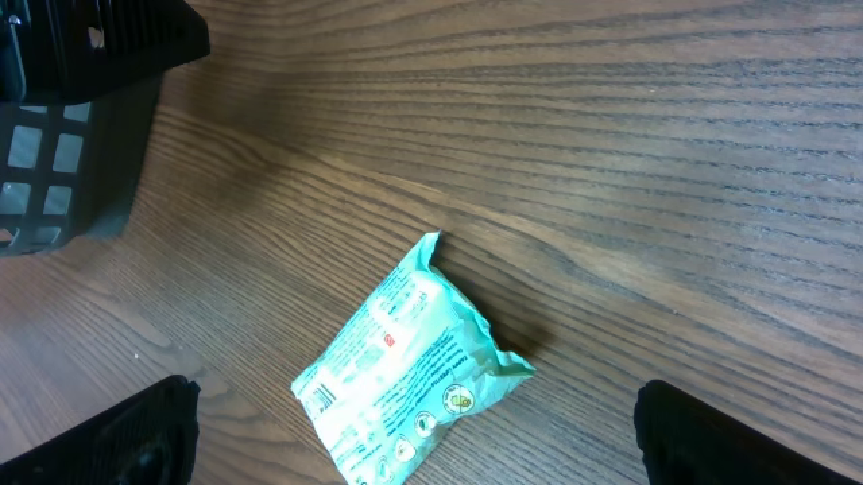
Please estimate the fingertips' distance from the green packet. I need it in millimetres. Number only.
87
